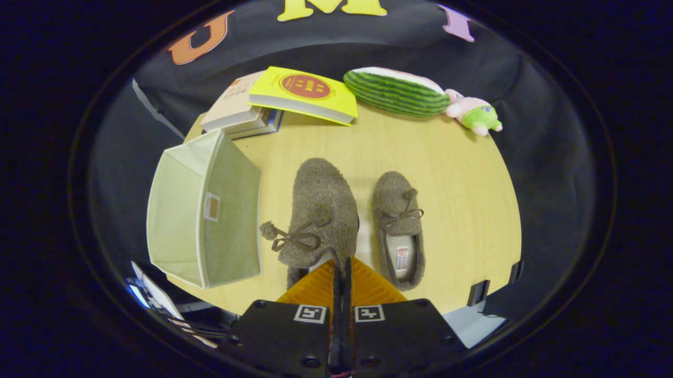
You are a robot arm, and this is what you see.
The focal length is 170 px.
1. Find the distance between point column 461, row 262 and the camera.
(A) 11.2 centimeters
(B) 26.5 centimeters
(C) 7.3 centimeters
(D) 17.3 centimeters
(B) 26.5 centimeters
2. How much distance lies between point column 222, row 201 and point column 437, row 143, point to point?
(A) 23.4 centimeters
(B) 71.6 centimeters
(C) 33.9 centimeters
(D) 49.3 centimeters
(D) 49.3 centimeters
3. Which has more distance from the camera: point column 222, row 201 or point column 316, row 107?
(A) point column 316, row 107
(B) point column 222, row 201
(A) point column 316, row 107
4. How far is it from point column 316, row 107 over to point column 461, row 262?
(A) 16.6 centimeters
(B) 29.2 centimeters
(C) 51.3 centimeters
(D) 90.2 centimeters
(C) 51.3 centimeters
5. Please give distance of point column 466, row 176 from point column 359, row 92.
(A) 119.9 centimeters
(B) 37.5 centimeters
(C) 20.9 centimeters
(D) 67.0 centimeters
(B) 37.5 centimeters
6. From where this photo was taken, how far away is point column 466, row 176?
(A) 5.3 centimeters
(B) 18.3 centimeters
(C) 34.0 centimeters
(D) 9.9 centimeters
(C) 34.0 centimeters
7. Of point column 437, row 143 and point column 228, row 171, is the latter farther from the camera?
(A) Yes
(B) No
(B) No
8. Compute the depth of point column 359, row 92 in camera coordinates.
(A) 37.8 centimeters
(B) 58.3 centimeters
(A) 37.8 centimeters
